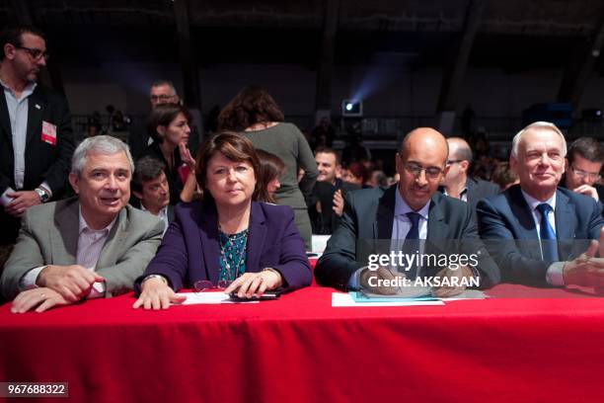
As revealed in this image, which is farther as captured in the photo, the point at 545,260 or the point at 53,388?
the point at 545,260

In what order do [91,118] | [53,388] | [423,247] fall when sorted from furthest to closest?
1. [91,118]
2. [423,247]
3. [53,388]

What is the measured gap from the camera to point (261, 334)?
50.9 inches

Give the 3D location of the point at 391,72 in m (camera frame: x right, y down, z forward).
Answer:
(3.32, -4.78, 19.62)

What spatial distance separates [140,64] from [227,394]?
62.5 ft

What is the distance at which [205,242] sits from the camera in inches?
74.4

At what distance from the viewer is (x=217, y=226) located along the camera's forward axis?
6.37 ft

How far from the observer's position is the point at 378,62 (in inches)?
761

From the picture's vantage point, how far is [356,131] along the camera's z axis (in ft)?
49.1

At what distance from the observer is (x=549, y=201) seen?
2.04 metres

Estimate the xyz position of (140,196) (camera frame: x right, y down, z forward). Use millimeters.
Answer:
(-964, -32, 3158)

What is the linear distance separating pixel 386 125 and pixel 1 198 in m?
16.9

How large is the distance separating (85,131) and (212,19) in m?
5.65

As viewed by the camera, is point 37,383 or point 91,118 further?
point 91,118

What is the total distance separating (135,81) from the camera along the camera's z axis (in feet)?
61.3

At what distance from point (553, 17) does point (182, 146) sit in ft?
52.3

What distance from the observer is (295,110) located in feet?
63.4

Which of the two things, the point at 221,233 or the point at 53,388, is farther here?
the point at 221,233

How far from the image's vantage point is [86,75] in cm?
1866

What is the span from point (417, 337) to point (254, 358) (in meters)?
0.41

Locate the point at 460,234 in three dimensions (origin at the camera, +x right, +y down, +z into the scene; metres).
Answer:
(0.60, 0.13, 2.00)

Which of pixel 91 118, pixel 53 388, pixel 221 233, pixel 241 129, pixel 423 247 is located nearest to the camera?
pixel 53 388

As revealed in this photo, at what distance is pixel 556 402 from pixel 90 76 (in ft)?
64.9
